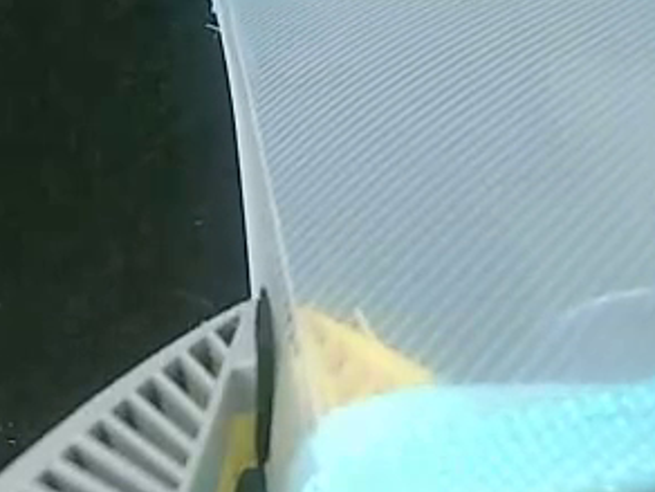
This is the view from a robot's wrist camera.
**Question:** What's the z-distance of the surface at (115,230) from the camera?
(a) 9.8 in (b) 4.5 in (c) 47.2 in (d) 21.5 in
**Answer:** (a)

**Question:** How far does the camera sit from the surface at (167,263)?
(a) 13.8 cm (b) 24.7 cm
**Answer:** (b)

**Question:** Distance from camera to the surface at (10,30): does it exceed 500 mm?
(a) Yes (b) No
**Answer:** (b)

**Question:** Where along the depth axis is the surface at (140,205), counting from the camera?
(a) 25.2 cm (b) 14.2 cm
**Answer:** (a)

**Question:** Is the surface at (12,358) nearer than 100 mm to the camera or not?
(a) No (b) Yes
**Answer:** (a)

